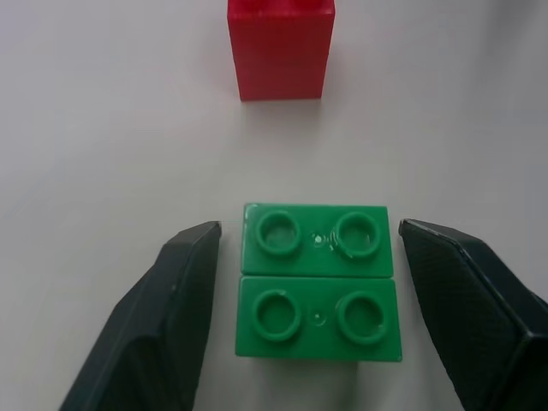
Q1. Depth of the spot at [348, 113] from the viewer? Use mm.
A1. about 126 mm

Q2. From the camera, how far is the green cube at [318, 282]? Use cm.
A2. about 8.2 cm

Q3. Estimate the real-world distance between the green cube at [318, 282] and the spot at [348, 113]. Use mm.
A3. about 71 mm

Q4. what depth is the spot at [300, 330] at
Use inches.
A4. about 3.1 in

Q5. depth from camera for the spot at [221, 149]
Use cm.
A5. about 12.5 cm

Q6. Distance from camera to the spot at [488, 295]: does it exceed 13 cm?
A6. no

